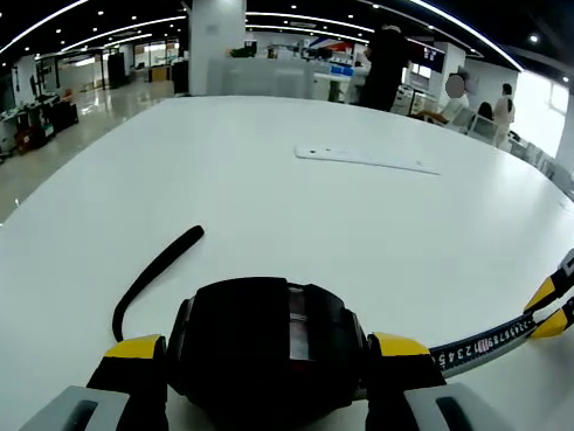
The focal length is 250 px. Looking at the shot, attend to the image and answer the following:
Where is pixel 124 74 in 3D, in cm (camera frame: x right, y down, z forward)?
(-388.7, -346.2, 432.0)

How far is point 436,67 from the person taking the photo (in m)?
2.616

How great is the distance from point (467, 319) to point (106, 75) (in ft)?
22.501

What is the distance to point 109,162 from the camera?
33.0cm

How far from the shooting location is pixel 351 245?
23.0cm

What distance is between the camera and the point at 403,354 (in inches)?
3.09

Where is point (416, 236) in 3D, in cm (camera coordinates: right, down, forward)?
(14.7, 2.3, 25.2)

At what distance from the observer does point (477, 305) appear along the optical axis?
0.174 metres

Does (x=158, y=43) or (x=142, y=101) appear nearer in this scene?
(x=142, y=101)

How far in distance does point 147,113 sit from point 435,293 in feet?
2.511

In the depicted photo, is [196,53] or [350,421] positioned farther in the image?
[196,53]

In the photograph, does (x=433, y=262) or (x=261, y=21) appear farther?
(x=261, y=21)

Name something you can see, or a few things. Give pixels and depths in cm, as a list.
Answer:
- black tape measure case (267, 347): 7.0 cm

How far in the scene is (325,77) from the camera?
2.998 metres

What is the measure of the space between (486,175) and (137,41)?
6896mm

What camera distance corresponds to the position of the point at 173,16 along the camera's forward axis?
13.088 ft

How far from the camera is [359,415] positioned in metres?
0.106

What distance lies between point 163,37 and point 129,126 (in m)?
6.062
